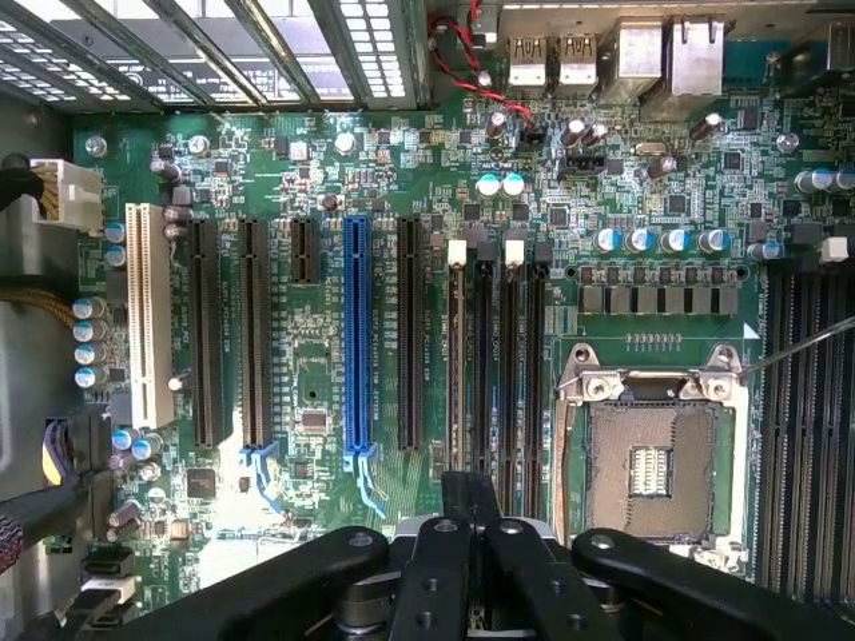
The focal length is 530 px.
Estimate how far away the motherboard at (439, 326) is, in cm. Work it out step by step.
Actual span: about 26.6 cm
Endpoints: (100, 344), (765, 309)
Apparent span = sqrt((765 - 100)^2 + (344 - 309)^2) = 666 px
Distance = focal length * actual span / apparent span = 530 * 26.6 / 666 = 21.2 cm
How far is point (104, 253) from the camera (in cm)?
21.0
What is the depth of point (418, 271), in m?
0.20
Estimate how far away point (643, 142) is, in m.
0.20
